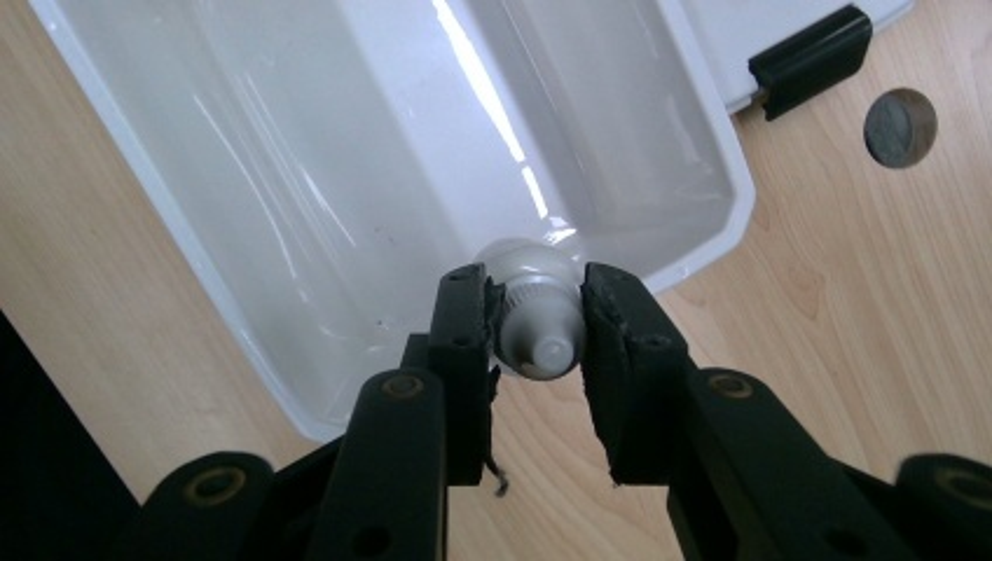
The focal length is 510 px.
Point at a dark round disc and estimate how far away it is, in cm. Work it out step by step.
Location: (897, 127)
Endpoints: (872, 156), (928, 99)
Size in pixels = sqrt((928 - 872)^2 + (156 - 99)^2) = 80 px
Real size ≈ 5.0 cm
Depth = focal length * real size / size in pixels = 510 * 5.0 / 80 = 31.9 cm
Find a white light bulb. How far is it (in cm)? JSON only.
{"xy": [532, 307], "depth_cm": 10.1}
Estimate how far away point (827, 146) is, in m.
0.312
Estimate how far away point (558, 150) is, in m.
0.292
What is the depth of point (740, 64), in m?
0.282
